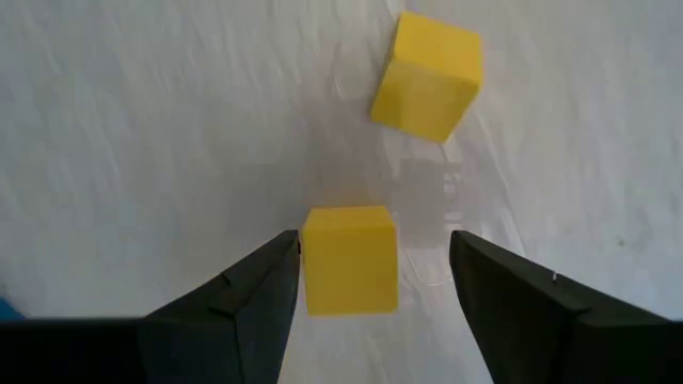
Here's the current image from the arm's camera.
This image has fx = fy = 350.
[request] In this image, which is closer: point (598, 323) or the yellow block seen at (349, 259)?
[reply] point (598, 323)
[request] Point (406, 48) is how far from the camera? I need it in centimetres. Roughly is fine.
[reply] 11 cm
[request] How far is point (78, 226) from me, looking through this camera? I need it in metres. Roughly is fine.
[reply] 0.14 m
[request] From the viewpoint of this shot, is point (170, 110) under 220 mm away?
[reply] yep
